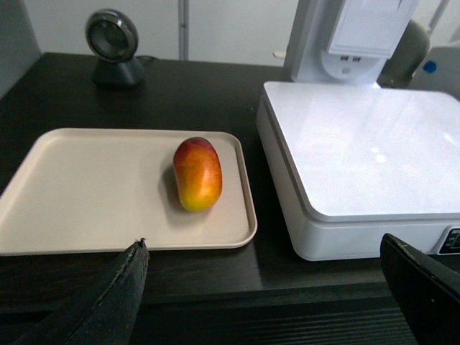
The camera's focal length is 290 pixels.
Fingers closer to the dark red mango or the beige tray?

dark red mango

